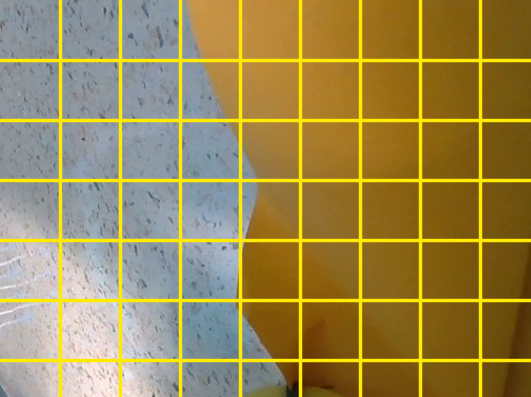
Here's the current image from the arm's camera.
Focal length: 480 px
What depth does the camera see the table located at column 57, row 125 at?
About 7.2 in.
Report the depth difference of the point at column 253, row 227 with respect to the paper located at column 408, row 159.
About 1.2 in.
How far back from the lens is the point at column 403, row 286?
About 3.1 in.
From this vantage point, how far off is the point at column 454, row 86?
About 2.6 in.
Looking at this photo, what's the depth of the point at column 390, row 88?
About 2.8 in.
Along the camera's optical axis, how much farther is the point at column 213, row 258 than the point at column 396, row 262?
About 1.7 in.
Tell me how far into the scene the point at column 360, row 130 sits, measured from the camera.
About 3.0 in.
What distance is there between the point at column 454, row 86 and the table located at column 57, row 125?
About 6.2 in.
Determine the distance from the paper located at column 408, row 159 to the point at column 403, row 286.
About 0.8 in.
